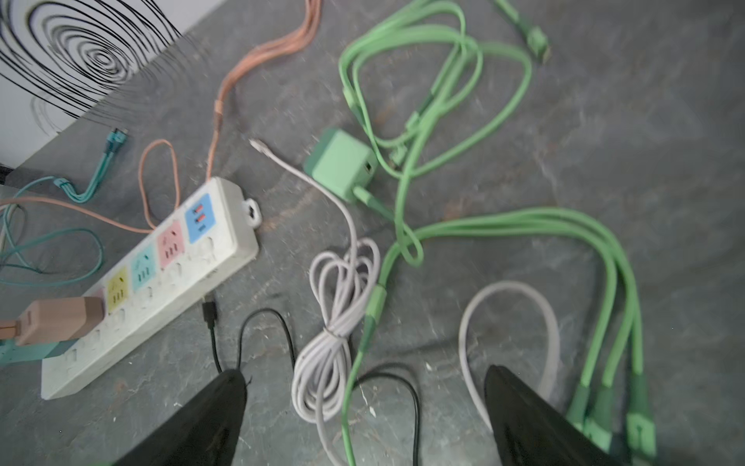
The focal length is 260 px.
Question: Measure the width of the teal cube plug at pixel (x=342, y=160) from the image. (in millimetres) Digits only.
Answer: 52

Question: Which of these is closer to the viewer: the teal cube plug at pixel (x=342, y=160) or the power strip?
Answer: teal cube plug

